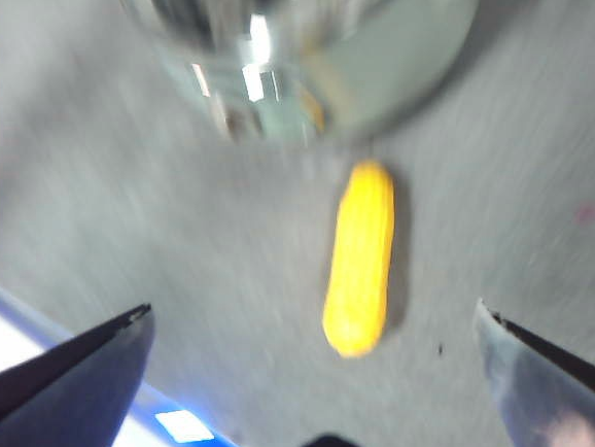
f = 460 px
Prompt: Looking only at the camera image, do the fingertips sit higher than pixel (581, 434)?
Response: Yes.

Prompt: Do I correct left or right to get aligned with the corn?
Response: right

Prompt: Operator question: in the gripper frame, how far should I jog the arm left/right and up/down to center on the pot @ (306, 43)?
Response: Go 1.0 cm to the left and 7.4 cm up.

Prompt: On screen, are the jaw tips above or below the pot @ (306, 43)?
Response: In the frame, the jaw tips are below the pot @ (306, 43).

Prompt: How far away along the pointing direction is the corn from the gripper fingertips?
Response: About 17.8 cm along the axis.

